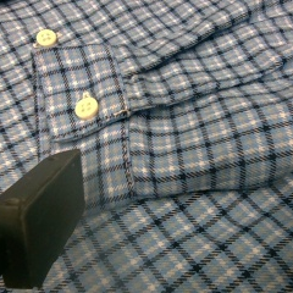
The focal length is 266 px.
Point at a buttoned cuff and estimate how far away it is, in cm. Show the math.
Pixel: (87, 103)
Edges: (46, 97), (122, 79)
Size in pixels = sqrt((122 - 46)**2 + (97 - 79)**2) = 78 px
Physical size ~ 3.4 cm
Distance = focal length * physical size / size in pixels = 266 * 3.4 / 78 = 11.6 cm
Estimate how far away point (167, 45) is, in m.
0.13
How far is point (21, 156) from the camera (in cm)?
11.2
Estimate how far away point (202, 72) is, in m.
0.12
